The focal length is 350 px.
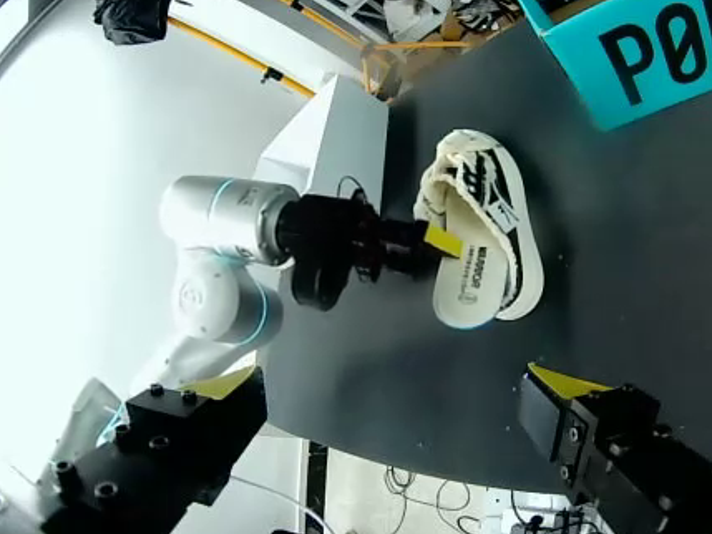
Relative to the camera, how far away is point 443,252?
0.331 m

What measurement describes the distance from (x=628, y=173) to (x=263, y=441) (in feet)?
5.951

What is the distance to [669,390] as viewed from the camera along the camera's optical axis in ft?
0.610

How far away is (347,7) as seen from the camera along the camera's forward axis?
1.927 meters

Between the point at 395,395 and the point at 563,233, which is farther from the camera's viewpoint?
the point at 395,395

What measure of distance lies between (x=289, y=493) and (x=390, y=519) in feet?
2.034

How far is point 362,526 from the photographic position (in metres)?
1.365

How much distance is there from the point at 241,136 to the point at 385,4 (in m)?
1.451

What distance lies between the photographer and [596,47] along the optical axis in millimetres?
203

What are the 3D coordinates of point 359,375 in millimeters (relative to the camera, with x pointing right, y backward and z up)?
(3, -523, -168)

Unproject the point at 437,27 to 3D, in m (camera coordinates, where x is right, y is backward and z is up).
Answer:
(0.527, -1.983, 1.680)

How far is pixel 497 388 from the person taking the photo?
0.331 meters

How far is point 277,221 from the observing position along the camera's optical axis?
371 millimetres

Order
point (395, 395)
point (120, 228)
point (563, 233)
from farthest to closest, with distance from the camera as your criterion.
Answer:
1. point (120, 228)
2. point (395, 395)
3. point (563, 233)

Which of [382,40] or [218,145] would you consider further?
[382,40]

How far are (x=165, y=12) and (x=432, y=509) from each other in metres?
2.279

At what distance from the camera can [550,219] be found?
1.098ft

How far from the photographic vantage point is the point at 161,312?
56.82 inches

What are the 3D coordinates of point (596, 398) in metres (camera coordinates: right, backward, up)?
(0.057, -0.065, -0.033)

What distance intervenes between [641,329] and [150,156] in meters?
1.913

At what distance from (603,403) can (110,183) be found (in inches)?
72.59

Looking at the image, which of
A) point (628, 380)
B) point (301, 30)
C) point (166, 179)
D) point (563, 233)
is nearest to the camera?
point (628, 380)

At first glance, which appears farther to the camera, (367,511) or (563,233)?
(367,511)
